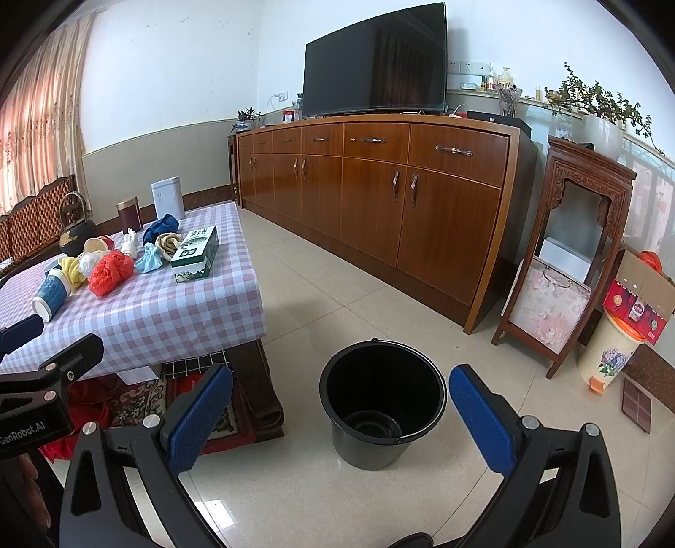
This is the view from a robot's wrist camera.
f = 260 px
<question>I'd like to know the distance between the wooden sideboard at x=379, y=202 and the empty black bucket at x=382, y=404. A rough figure will do.</question>
<answer>About 80 centimetres</answer>
<question>Can you measure pixel x=464, y=339 to the carved stand at x=521, y=283? A rough figure will do.</question>
<answer>About 30 centimetres</answer>
<question>camera to the wooden sideboard at x=379, y=202 distance pls
A rough figure will do.</question>
<answer>About 105 centimetres</answer>
